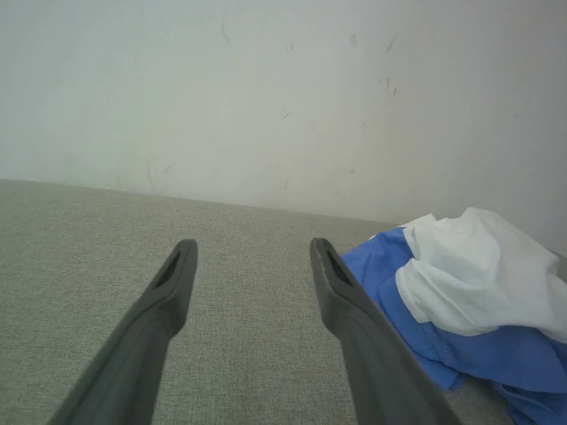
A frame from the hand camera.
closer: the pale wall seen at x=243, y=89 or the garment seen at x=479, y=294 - the garment
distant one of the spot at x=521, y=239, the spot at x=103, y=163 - the spot at x=103, y=163
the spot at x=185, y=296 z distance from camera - 8.4 cm
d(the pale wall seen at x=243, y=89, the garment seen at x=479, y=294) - 43.6 cm
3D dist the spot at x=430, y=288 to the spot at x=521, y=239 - 8.8 cm
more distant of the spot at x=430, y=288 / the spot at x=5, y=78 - the spot at x=5, y=78
